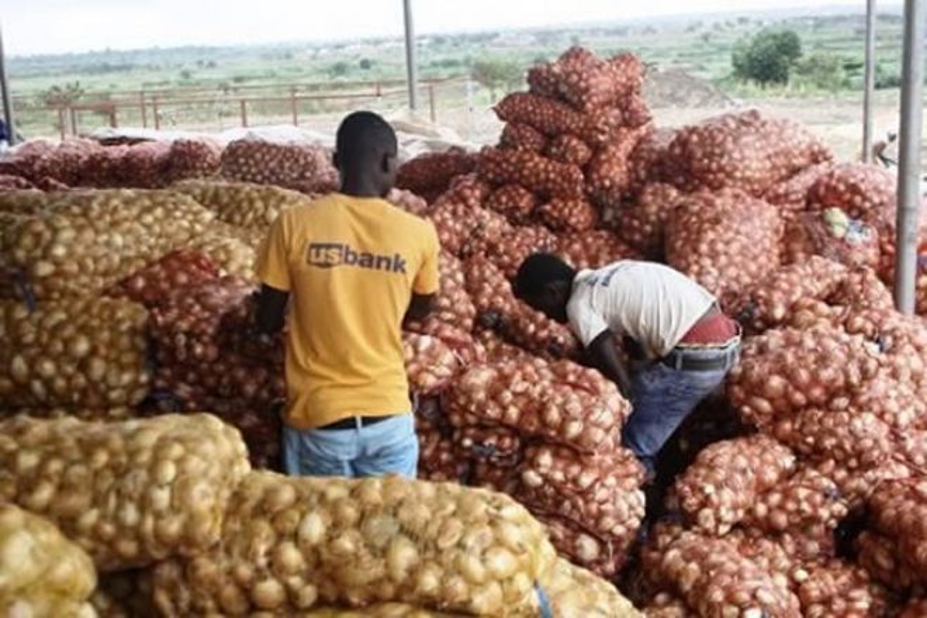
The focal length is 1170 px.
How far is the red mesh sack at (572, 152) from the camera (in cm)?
557.0
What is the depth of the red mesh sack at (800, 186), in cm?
553.5
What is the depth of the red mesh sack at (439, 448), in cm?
394.7
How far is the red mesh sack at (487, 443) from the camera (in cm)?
384.6
